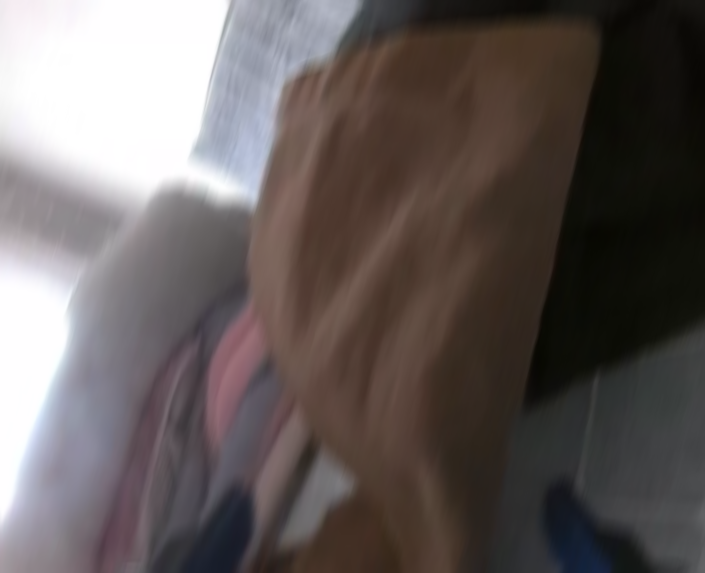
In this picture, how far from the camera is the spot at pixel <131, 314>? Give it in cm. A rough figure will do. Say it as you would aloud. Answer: fifty-six centimetres
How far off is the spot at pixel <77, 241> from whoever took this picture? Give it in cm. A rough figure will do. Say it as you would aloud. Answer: two hundred fifty-eight centimetres
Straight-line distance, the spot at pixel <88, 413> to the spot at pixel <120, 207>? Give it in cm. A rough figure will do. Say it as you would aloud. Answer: two hundred sixty-six centimetres
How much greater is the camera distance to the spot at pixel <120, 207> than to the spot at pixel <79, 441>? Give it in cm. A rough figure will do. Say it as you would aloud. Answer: two hundred twenty-six centimetres
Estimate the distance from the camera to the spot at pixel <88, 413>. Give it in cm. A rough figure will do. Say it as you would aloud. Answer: fifty-four centimetres
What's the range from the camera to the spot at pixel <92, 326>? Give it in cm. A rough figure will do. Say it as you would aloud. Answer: fifty-six centimetres
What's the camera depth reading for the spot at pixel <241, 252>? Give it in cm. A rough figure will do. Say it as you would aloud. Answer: sixty centimetres
